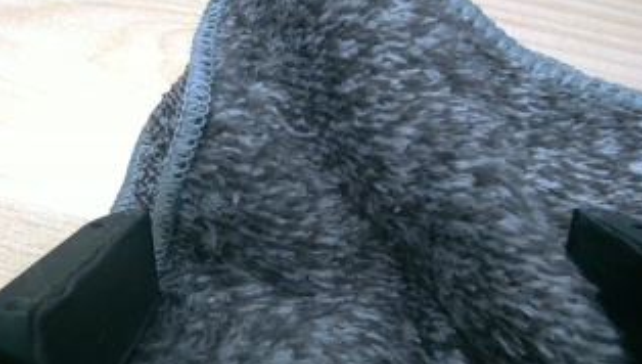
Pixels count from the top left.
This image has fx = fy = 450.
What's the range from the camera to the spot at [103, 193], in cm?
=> Looks like 11 cm.
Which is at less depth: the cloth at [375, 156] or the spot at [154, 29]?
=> Going with the cloth at [375, 156].
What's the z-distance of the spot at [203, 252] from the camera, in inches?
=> 4 in, roughly.
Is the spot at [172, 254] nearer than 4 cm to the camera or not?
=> no
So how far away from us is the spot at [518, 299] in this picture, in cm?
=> 7 cm, roughly.
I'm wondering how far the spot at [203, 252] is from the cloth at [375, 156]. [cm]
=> About 4 cm.
